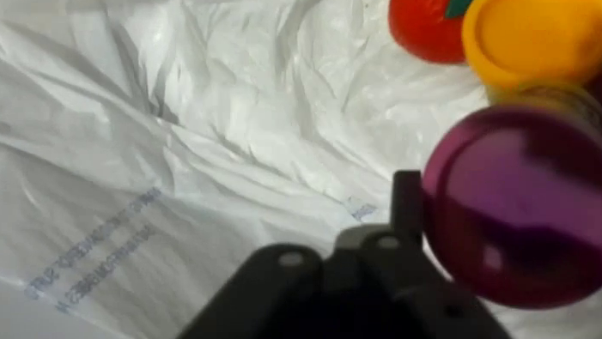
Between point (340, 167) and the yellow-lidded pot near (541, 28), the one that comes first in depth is the yellow-lidded pot near (541, 28).
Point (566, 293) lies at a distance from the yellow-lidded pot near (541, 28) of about 9.2 cm.
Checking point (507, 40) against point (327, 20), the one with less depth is point (507, 40).
